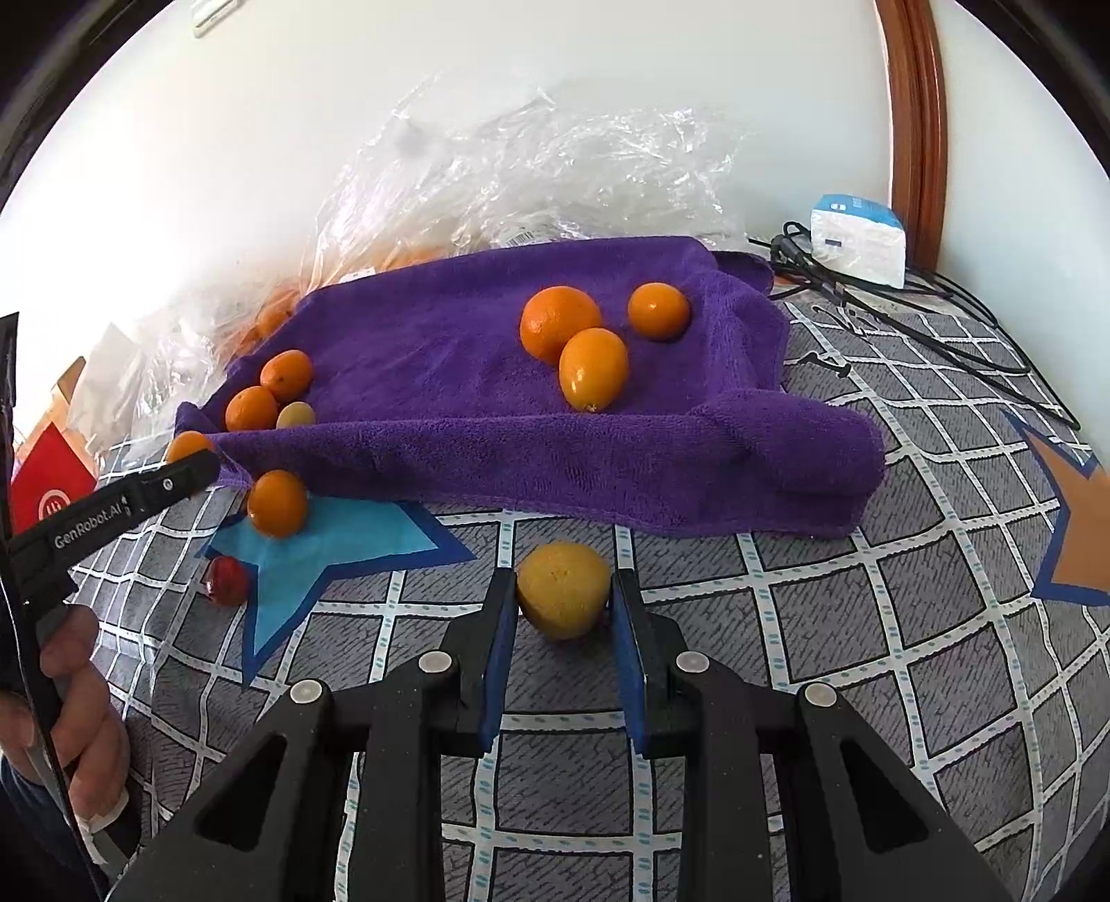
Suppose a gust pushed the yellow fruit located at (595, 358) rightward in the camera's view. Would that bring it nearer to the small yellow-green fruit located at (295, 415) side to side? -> No
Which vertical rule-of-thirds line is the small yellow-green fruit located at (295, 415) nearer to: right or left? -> Left
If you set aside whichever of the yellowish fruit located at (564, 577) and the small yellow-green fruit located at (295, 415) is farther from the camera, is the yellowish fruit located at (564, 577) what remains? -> Yes
